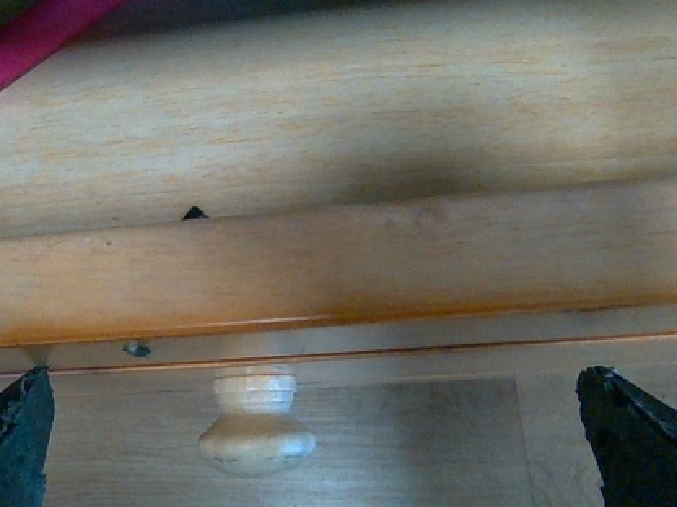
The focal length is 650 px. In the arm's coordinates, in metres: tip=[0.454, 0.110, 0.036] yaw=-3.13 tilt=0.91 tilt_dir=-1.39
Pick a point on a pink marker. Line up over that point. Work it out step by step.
Pink marker: pixel (46, 18)
Where the gripper would land: (302, 380)
Gap right in the image ≈ -0.089 m
Gap up in the image ≈ 0.125 m
Image right, in the arm's axes = (cos(yaw), sin(yaw)) = (cos(-3.13), sin(-3.13)) = (-1.000, -0.012)
Image up, in the arm's axes = (-sin(yaw), cos(yaw)) = (0.012, -1.000)
Move = gap right × image right + gap up × image up = -0.089 × (-1.000, -0.012) + 0.125 × (0.012, -1.000) = (0.090, -0.124) m
New position = tip + move = (0.454, 0.110) + (0.090, -0.124) = (0.544, -0.014) m
Length of the move = √(0.090² + (-0.124)²) = 0.153 m
Lined up before the move (within 0.02 m)? 0.153 ≥ 0.02, so no
